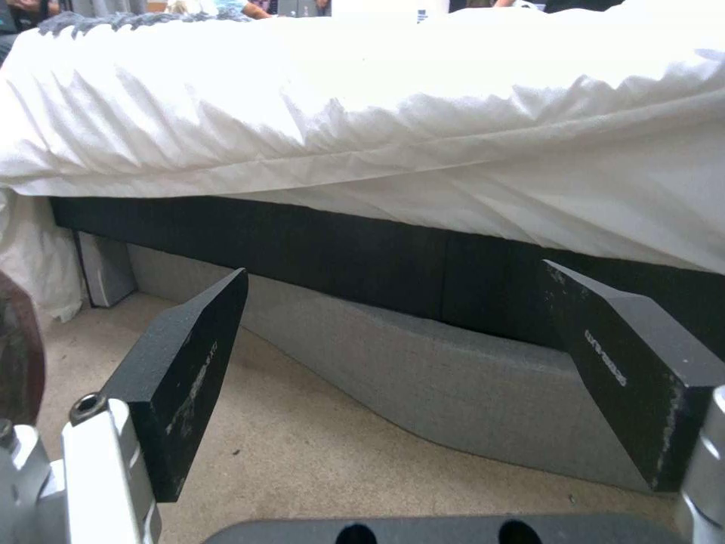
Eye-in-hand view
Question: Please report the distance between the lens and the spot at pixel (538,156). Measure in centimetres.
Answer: Approximately 49.4 centimetres.

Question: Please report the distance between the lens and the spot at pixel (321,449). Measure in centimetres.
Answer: Approximately 68.3 centimetres.

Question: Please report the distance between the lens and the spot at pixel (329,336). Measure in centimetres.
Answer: Approximately 76.1 centimetres.

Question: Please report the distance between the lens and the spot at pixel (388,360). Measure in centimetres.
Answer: Approximately 69.7 centimetres.

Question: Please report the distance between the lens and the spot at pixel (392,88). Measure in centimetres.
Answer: Approximately 50.3 centimetres.

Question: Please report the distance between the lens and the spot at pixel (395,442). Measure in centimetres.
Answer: Approximately 70.4 centimetres.

